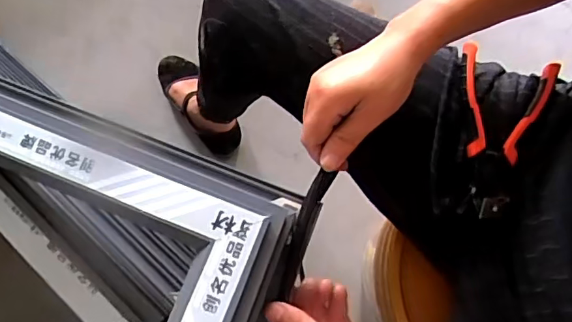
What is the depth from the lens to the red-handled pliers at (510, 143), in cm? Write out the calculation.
Edge pixels: (468, 42), (489, 217)
Actual size parallel to the image plane ≈ 16.9 cm
Size in pixels = √((489 − 468)² + (217 − 42)²) = 176 px
Focal length ≈ 490 px
Distance = focal length × actual size / size in pixels = 490 × 16.9 / 176 = 47.1 cm
